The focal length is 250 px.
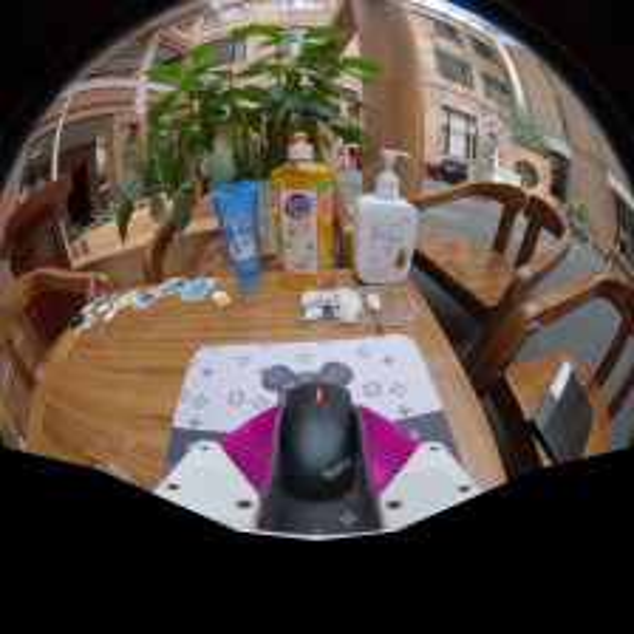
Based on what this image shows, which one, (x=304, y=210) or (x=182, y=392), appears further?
(x=304, y=210)

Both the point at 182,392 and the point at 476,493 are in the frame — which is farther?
the point at 182,392

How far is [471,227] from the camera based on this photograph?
234.6 cm

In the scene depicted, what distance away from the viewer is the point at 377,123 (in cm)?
102.2

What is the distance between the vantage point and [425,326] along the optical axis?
293 mm

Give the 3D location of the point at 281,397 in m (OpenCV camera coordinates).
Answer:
(-0.034, 0.076, 0.223)

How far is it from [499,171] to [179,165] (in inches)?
211.31

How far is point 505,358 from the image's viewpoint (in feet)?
1.345

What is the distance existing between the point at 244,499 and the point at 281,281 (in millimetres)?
325

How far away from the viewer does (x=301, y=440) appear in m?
0.115

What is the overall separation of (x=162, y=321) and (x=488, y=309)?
75.9 centimetres

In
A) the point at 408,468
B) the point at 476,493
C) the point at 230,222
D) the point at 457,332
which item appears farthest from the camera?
the point at 457,332

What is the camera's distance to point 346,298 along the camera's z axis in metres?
0.325

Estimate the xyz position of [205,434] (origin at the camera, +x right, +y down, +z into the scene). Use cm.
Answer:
(-10.1, 10.7, 18.8)

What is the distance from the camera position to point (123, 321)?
1.043ft

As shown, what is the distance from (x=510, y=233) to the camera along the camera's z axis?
2.815ft

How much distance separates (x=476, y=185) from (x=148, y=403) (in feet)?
4.601

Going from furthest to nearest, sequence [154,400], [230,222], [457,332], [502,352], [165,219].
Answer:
[457,332] → [165,219] → [502,352] → [230,222] → [154,400]

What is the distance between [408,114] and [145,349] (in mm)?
1479

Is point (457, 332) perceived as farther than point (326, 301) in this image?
Yes

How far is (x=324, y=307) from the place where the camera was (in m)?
0.314

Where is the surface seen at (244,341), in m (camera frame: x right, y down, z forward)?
(-0.086, 0.029, 0.284)

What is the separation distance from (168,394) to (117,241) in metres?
2.306
